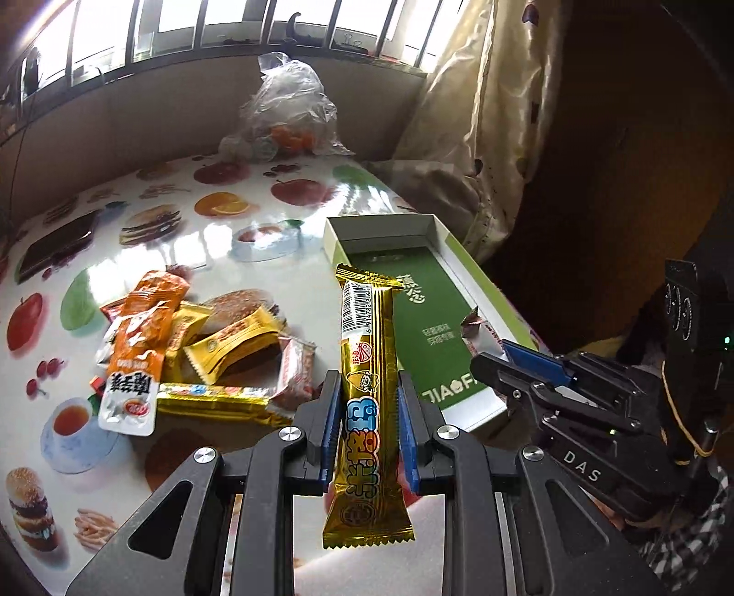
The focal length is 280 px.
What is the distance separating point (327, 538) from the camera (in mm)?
80

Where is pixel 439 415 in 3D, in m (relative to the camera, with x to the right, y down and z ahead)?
(0.026, 0.037, 0.090)

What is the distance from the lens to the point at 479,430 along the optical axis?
0.215 meters

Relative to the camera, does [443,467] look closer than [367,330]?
Yes

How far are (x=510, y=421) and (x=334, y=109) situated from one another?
509 mm

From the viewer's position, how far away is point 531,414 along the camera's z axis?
114mm

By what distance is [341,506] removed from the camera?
0.086 meters

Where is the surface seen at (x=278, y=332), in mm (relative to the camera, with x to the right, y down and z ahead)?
(-69, 19, 217)

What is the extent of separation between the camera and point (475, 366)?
0.161 m

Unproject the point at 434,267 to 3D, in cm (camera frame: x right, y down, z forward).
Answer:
(8.3, -4.8, 33.0)

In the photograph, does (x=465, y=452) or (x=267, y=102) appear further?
(x=267, y=102)

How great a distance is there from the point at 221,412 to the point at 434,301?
22.9 cm

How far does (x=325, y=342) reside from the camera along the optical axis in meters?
0.238

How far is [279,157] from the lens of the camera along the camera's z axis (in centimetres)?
44.7

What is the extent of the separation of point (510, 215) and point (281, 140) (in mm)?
564

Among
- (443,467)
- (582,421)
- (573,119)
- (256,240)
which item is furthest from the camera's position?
(573,119)

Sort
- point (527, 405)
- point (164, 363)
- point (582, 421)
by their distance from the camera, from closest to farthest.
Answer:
point (582, 421) → point (527, 405) → point (164, 363)

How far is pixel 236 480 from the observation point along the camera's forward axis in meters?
0.062

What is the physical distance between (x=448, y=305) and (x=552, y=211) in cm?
71.7

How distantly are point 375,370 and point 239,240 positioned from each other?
0.840 ft

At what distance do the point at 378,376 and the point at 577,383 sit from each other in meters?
0.135

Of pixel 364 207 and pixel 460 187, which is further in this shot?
pixel 460 187

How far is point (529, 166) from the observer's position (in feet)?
1.803
